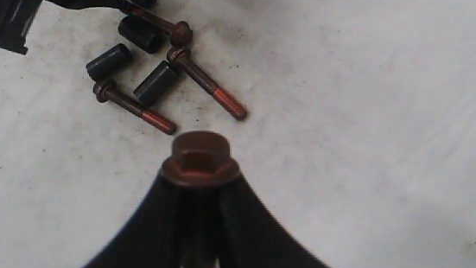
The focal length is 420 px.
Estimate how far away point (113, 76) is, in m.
0.34
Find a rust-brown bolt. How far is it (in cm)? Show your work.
Pixel: (179, 55)
Endpoints: (172, 49), (246, 113)
Apparent size = sqrt((246 - 172)**2 + (113 - 49)**2) = 98 px
True size ~ 7.1 cm
Distance = focal length * true size / apparent size = 420 * 7.1 / 98 = 30.4 cm
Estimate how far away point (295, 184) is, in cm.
27.2
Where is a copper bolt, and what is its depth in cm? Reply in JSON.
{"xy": [179, 34], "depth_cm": 30.9}
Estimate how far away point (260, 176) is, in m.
0.28
